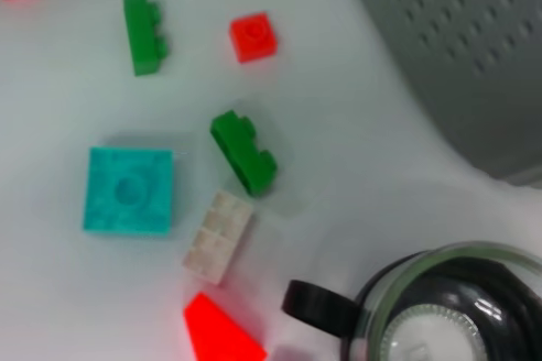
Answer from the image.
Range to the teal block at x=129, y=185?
9.9 inches.
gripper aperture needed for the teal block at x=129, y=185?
1.2 inches.
